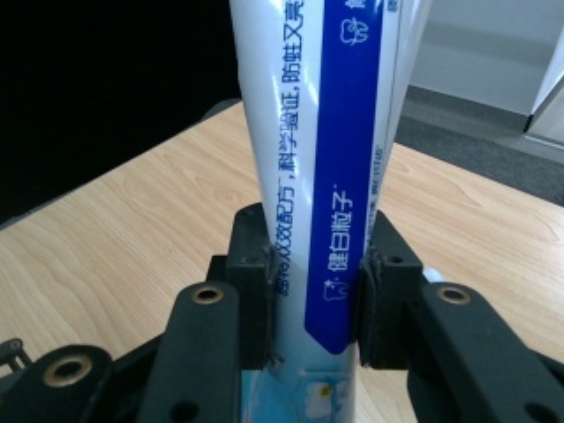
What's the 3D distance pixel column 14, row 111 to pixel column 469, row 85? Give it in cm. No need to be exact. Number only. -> 146
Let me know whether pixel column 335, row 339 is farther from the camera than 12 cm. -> no
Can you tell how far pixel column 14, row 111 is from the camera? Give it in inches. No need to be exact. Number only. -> 24
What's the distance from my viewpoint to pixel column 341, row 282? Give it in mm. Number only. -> 80
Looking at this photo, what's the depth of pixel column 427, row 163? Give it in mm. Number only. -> 439
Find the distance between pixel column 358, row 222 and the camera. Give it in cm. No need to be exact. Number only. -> 8
